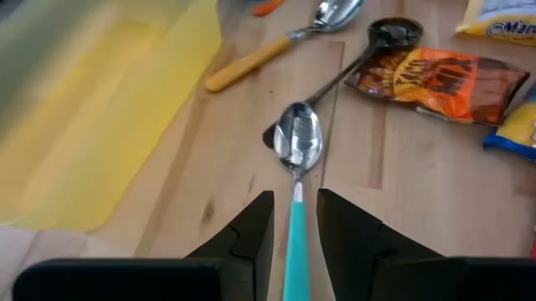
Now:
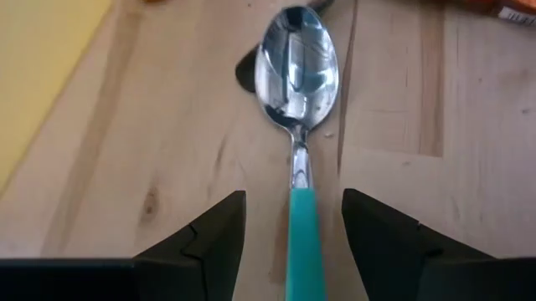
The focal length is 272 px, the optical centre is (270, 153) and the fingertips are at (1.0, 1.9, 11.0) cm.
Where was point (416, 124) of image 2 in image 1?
[367, 170]
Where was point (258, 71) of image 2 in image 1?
[276, 137]
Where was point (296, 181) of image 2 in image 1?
[295, 198]
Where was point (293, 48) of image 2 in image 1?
[296, 127]
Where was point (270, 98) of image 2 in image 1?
[282, 152]
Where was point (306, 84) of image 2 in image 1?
[302, 145]
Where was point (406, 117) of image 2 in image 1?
[361, 166]
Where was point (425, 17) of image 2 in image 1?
[376, 109]
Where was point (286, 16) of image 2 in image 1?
[292, 109]
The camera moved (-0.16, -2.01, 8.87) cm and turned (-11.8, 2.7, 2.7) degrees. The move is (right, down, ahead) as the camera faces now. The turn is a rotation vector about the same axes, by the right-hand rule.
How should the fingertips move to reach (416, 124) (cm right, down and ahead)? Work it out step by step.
Match in image 1: (367, 170)
Lens distortion: small
Without the rotation = (367, 170) rotated by (11.8, -2.7, -2.7) degrees = (353, 110)
Parallax in x = 353 − 416 = -63 px
Pixels from centre = 353 − 270 = 83 px
Depth = (focal length × move right − pixels from centre × move ahead) ÷ parallax = (272 × (-0.16) − 83 × 8.87) ÷ (-63) = (-43.52 − 736.21) ÷ (-63) = -779.73 ÷ (-63) = 12.4 cm
Right of the camera = (x − centre x) × depth ÷ focal length = (416 − 270) × 12.4 ÷ 272 = 6.7 cm
Down from the camera = (y − centre y) × depth ÷ focal length = (124 − 153) × 12.4 ÷ 272 = -1.3 cm
Offset = (right, down, depth) − fingertips = (6.7, -1.3, 12.4) − (1.0, 1.9, 11.0) = (5.7, -3.2, 1.4) cm
Would the fingertips close on that exact spot? no
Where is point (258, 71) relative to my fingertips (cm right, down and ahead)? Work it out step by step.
Match in image 1: (276, 137)
Lens distortion: small
Without the rotation = (276, 137) rotated by (11.8, -2.7, -2.7) degrees = (261, 79)
Parallax in y = 79 − 71 = 8 px, too small to triangulate
Depth by eye ≈ 12.5 cm
Right of the camera = (x − centre x) × depth ÷ focal length = (258 − 270) × 12.5 ÷ 272 = -0.6 cm
Down from the camera = (y − centre y) × depth ÷ focal length = (71 − 153) × 12.5 ÷ 272 = -3.8 cm
Offset = (right, down, depth) − fingertips = (-0.6, -3.8, 12.5) − (1.0, 1.9, 11.0) = (-1.6, -5.7, 1.5) cm
Would the fingertips close on that exact spot? no
